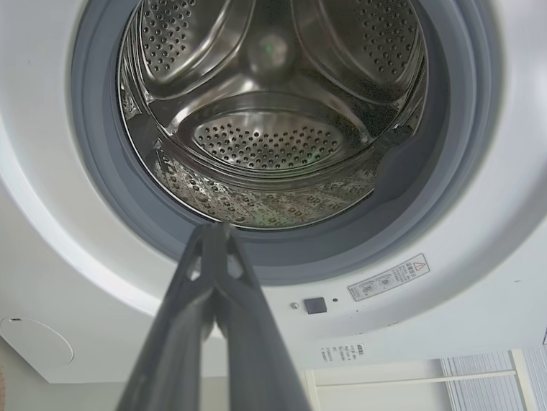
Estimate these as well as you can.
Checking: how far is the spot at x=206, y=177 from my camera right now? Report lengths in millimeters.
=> 714mm or so.
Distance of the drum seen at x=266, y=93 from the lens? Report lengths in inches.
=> I'd estimate 26.0in.
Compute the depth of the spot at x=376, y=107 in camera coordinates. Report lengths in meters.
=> Around 0.672m.
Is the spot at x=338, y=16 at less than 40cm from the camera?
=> no
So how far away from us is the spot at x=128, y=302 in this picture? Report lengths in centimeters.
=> I'd estimate 39.8cm.
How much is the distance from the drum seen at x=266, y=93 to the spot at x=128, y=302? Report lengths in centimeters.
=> Just about 44.3cm.
